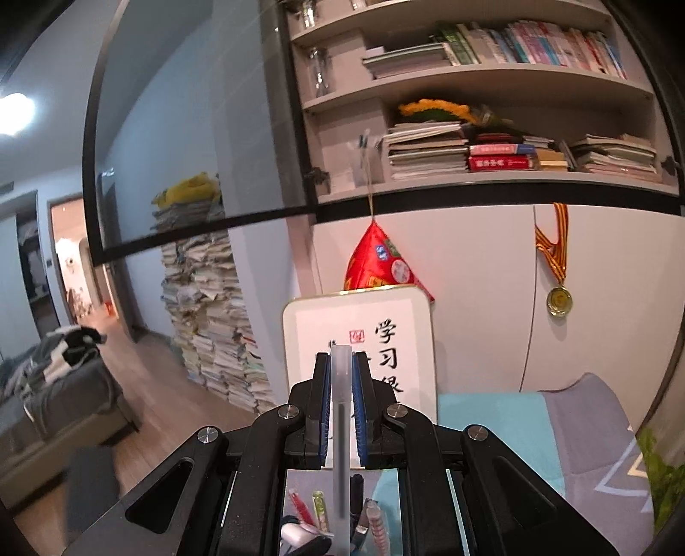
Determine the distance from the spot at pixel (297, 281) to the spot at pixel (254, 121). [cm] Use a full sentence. distance from the spot at pixel (297, 281) to the spot at pixel (254, 121) is roughly 43.3cm
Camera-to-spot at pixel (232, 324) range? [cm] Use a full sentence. The depth of the spot at pixel (232, 324) is 100.9cm.
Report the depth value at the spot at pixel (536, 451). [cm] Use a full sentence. The distance between the lens and the spot at pixel (536, 451) is 23.8cm.
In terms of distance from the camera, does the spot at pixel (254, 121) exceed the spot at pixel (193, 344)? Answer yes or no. no
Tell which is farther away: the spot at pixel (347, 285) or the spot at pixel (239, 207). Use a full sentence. Of the spot at pixel (347, 285) and the spot at pixel (239, 207), the one with the larger depth is the spot at pixel (239, 207).
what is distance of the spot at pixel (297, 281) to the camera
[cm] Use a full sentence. The camera depth at the spot at pixel (297, 281) is 64.4cm.
